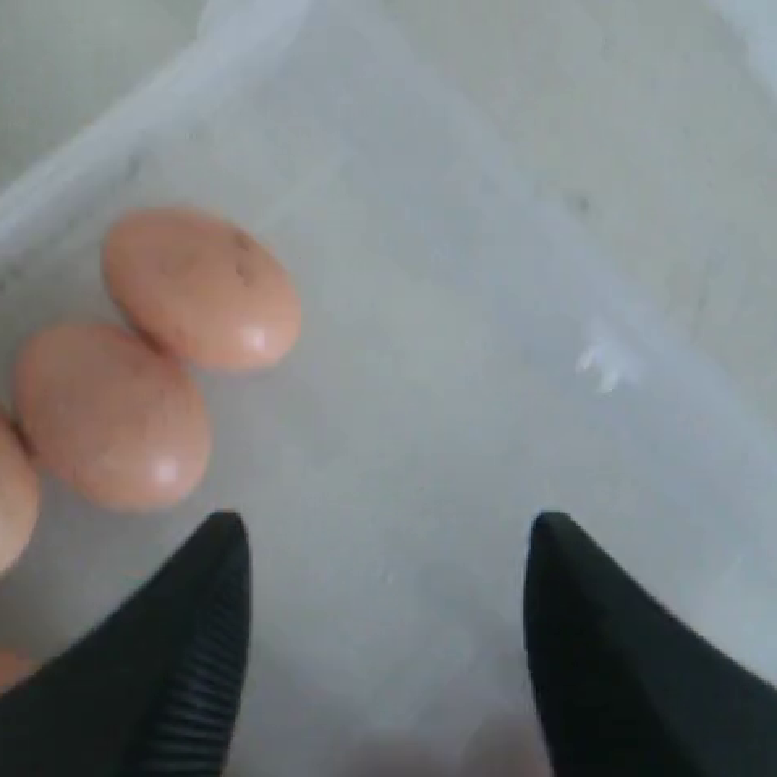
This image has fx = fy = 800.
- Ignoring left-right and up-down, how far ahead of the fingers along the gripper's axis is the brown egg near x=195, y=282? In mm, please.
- about 101 mm
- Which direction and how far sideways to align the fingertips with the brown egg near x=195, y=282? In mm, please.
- left 52 mm
